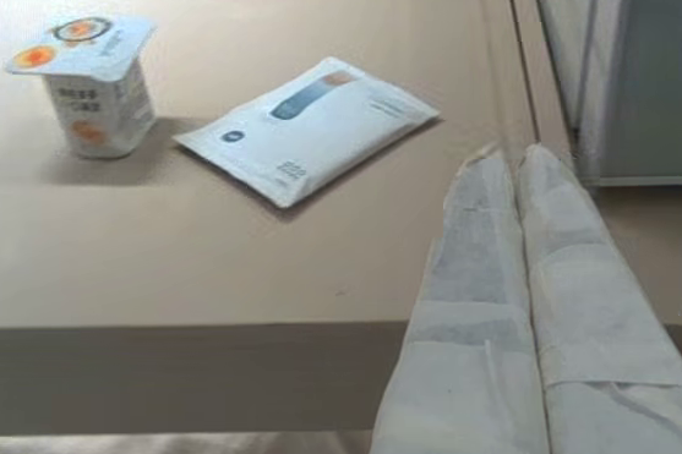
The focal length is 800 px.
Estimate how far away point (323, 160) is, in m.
0.437
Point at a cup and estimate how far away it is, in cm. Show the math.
Pixel: (86, 83)
Edges: (79, 19), (83, 157)
Span in pixels = sqrt((83 - 79)^2 + (157 - 19)^2) = 138 px
Real span: about 7.7 cm
Depth = focal length * real span / span in pixels = 800 * 7.7 / 138 = 44.6 cm
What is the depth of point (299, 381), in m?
0.388
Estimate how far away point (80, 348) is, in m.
0.369
